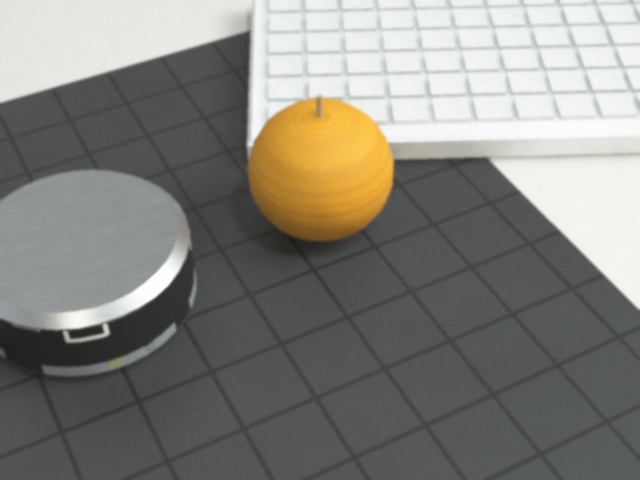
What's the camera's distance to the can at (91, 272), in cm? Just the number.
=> 37.0
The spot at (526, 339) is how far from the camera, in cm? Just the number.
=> 39.1
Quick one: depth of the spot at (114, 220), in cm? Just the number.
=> 38.9
